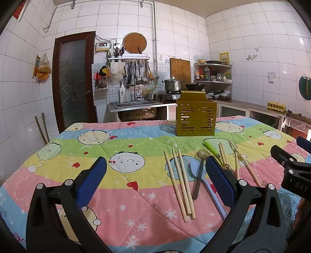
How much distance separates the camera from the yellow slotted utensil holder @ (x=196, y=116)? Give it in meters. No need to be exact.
Roughly 0.42 meters
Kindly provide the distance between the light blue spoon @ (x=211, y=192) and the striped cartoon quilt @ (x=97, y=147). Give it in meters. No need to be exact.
Roughly 0.34 meters
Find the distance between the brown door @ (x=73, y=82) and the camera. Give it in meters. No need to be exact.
Roughly 1.32 meters
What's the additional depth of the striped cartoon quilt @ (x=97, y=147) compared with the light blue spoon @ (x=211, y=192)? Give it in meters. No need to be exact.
Roughly 0.18 meters
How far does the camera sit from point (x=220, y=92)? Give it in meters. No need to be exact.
Roughly 2.05 meters
